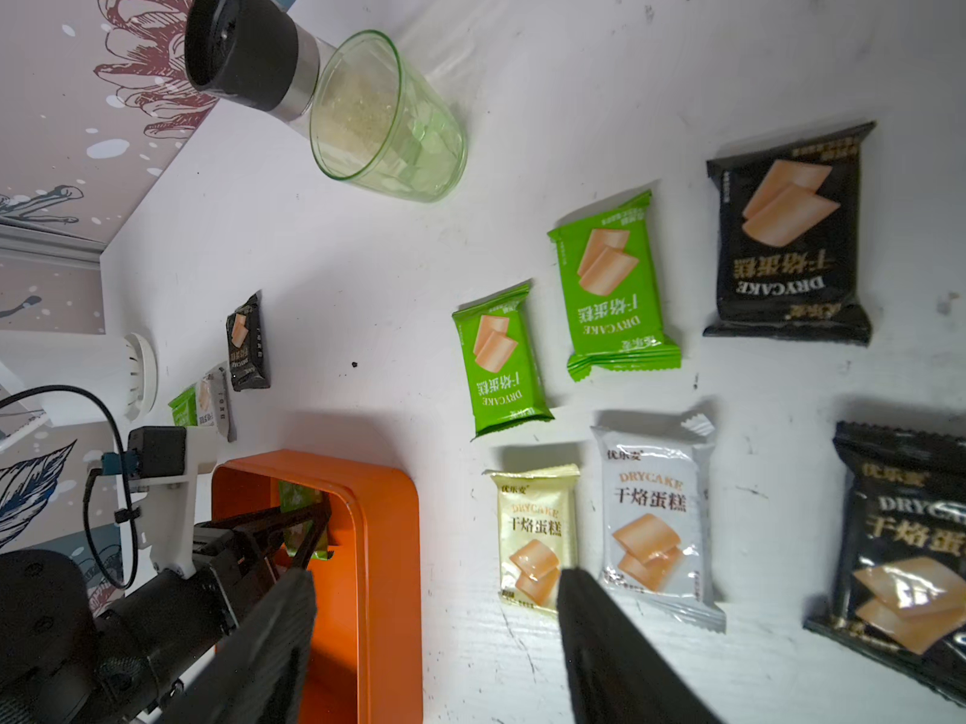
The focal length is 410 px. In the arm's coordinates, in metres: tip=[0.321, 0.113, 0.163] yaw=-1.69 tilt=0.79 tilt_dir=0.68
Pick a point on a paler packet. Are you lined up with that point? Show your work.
Paler packet: pixel (657, 564)
Spot straight below the gripper: (601, 472)
Offset right in the picture ~ 0.028 m
Offset up in the picture ~ -0.034 m
Picture right, in the arm's axes = (cos(yaw), sin(yaw)) = (cos(-1.69), sin(-1.69)) = (-0.119, -0.993)
Picture up, in the arm's axes = (-sin(yaw), cos(yaw)) = (0.993, -0.119)
Move = offset right * picture right + offset up * picture up = 0.028 * (-0.119, -0.993) + (-0.034) * (0.993, -0.119) = (-0.037, -0.024) m
Goal = tip + move = (0.321, 0.113) + (-0.037, -0.024) = (0.284, 0.089) m
Distance to move = sqrt((-0.037)**2 + (-0.024)**2) = 0.044 m
Lined up (within 0.02 m)? 0.044 >= 0.02, so no
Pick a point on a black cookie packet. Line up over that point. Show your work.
Black cookie packet: pixel (790, 189)
Spot straight below the gripper: (601, 472)
Offset right in the picture ~ 0.079 m
Offset up in the picture ~ 0.118 m
Picture right, in the arm's axes = (cos(yaw), sin(yaw)) = (cos(-1.69), sin(-1.69)) = (-0.119, -0.993)
Picture up, in the arm's axes = (-sin(yaw), cos(yaw)) = (0.993, -0.119)
Move = offset right * picture right + offset up * picture up = 0.079 * (-0.119, -0.993) + 0.118 * (0.993, -0.119) = (0.108, -0.092) m
Goal = tip + move = (0.321, 0.113) + (0.108, -0.092) = (0.429, 0.021) m
Distance to move = sqrt(0.108**2 + (-0.092)**2) = 0.142 m
Lined up before the move (within 0.02 m)? 0.142 >= 0.02, so no
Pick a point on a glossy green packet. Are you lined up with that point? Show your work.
Glossy green packet: pixel (621, 340)
Spot straight below the gripper: (601, 472)
Offset right in the picture ~ 0.014 m
Offset up in the picture ~ 0.065 m
Picture right, in the arm's axes = (cos(yaw), sin(yaw)) = (cos(-1.69), sin(-1.69)) = (-0.119, -0.993)
Picture up, in the arm's axes = (-sin(yaw), cos(yaw)) = (0.993, -0.119)
Move = offset right * picture right + offset up * picture up = 0.014 * (-0.119, -0.993) + 0.065 * (0.993, -0.119) = (0.063, -0.022) m
Goal = tip + move = (0.321, 0.113) + (0.063, -0.022) = (0.384, 0.091) m
Distance to move = sqrt(0.063**2 + (-0.022)**2) = 0.067 m
Lined up (within 0.02 m)? 0.067 >= 0.02, so no
